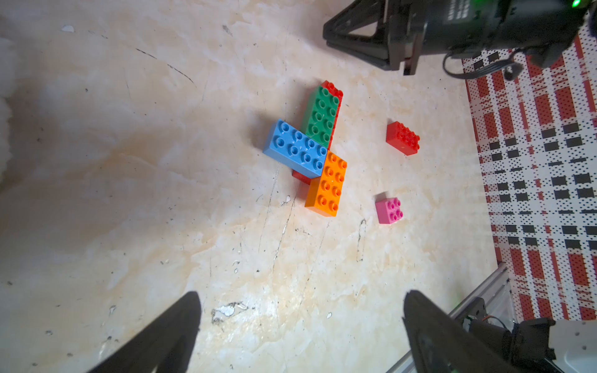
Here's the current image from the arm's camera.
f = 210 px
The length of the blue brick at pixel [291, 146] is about 64 millimeters.
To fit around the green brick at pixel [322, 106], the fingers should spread 35 millimeters.
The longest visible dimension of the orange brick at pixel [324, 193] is 65 millimeters.
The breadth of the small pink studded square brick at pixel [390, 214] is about 36 millimeters.
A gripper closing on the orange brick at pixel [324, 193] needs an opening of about 35 millimeters.
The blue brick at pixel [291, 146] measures 36 millimeters across.
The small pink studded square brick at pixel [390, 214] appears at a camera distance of 310 millimeters.
